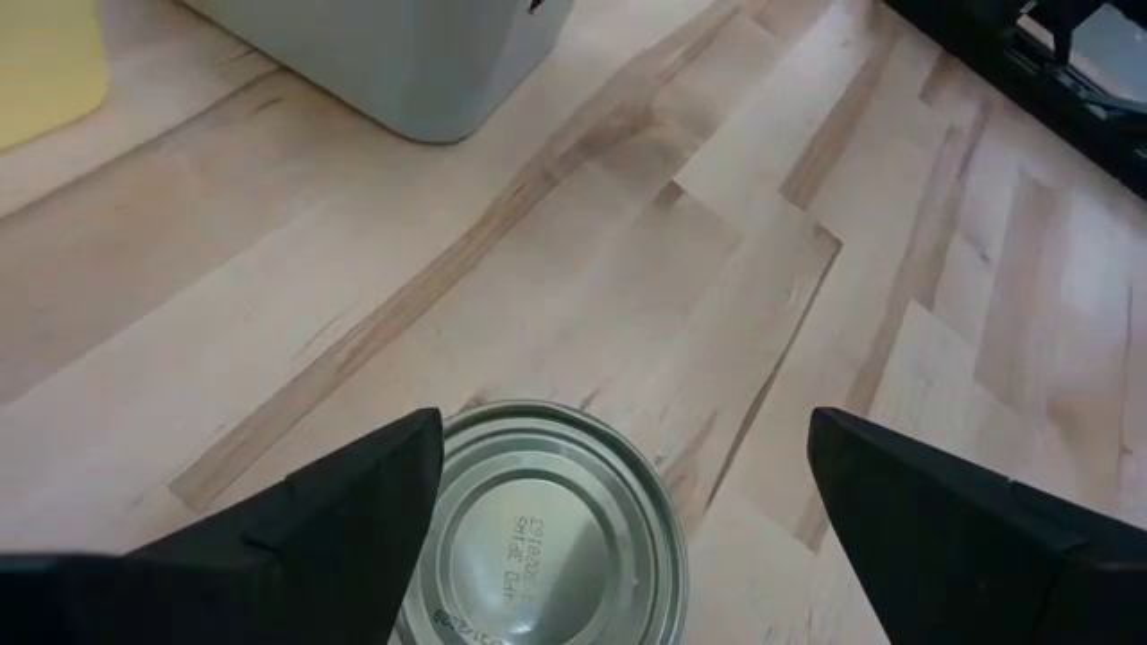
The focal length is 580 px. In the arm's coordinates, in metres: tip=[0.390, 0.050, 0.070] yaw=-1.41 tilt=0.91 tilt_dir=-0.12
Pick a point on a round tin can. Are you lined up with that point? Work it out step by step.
Round tin can: pixel (551, 563)
Where the gripper would land if lowered straight down: (519, 516)
Offset right in the picture ≈ 0.011 m
Offset up in the picture ≈ -0.013 m
Picture right, in the arm's axes = (cos(yaw), sin(yaw)) = (cos(-1.41), sin(-1.41)) = (0.160, -0.987)
Picture up, in the arm's axes = (-sin(yaw), cos(yaw)) = (0.987, 0.160)
Move = offset right · picture right + offset up · picture up = 0.011 · (0.160, -0.987) + (-0.013) · (0.987, 0.160) = (-0.011, -0.013) m
Goal = tip + move = (0.390, 0.050) + (-0.011, -0.013) = (0.379, 0.037) m
Length of the move = √((-0.011)² + (-0.013)²) = 0.017 m
Lined up (within 0.02 m)? 0.017 < 0.02, so yes
